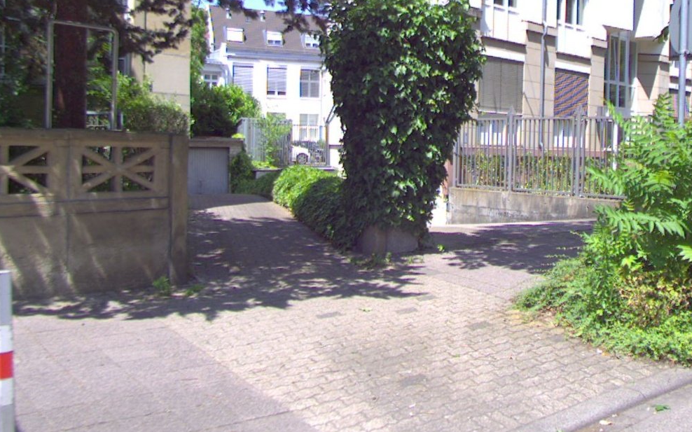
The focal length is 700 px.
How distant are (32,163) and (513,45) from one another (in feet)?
52.0

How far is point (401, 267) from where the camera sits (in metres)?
7.85

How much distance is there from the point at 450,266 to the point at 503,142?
498 inches

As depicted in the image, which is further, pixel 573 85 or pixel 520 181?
pixel 573 85

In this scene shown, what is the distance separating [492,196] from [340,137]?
8.97m

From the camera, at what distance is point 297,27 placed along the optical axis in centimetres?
773

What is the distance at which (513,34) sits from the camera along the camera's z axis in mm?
19855

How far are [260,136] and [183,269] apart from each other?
25.1 metres

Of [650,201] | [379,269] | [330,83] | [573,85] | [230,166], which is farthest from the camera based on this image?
[230,166]

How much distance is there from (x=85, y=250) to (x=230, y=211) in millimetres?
7279

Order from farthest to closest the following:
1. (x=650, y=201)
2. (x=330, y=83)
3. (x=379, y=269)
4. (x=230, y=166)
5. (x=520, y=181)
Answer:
1. (x=230, y=166)
2. (x=520, y=181)
3. (x=330, y=83)
4. (x=379, y=269)
5. (x=650, y=201)

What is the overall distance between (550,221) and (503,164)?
439cm

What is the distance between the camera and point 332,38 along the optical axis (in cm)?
830

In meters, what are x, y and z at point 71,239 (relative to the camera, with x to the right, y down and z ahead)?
(-2.35, 0.18, 6.22)

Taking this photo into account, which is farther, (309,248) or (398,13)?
(309,248)

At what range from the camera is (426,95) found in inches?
318

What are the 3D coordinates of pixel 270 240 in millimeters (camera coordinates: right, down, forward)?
(-1023, 311, 9699)

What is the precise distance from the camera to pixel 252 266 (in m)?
7.62

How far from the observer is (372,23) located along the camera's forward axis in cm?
791

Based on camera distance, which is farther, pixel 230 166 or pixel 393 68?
pixel 230 166

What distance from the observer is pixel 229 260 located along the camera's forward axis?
8.06m

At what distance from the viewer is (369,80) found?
787cm

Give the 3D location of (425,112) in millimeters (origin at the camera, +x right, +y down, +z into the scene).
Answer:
(955, -1186, 8163)
